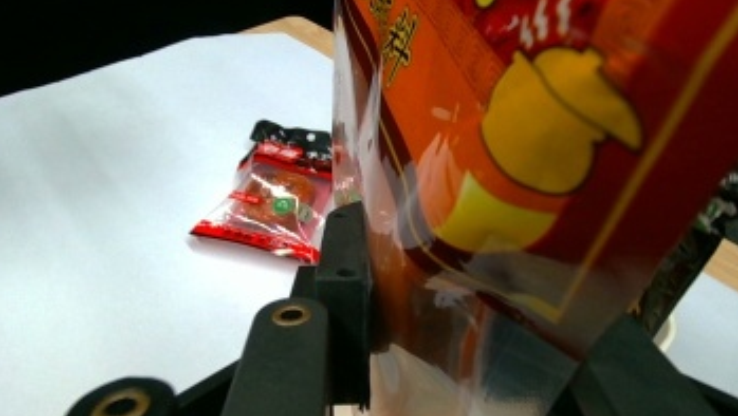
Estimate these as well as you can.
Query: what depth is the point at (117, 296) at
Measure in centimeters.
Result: ~34 cm
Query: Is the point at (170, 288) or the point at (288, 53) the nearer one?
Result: The point at (170, 288)
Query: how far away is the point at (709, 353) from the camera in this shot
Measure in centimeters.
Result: ~31 cm
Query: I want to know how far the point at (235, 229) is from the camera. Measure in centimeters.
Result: ~37 cm
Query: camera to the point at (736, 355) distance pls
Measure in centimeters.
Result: ~31 cm
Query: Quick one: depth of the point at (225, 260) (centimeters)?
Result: ~36 cm
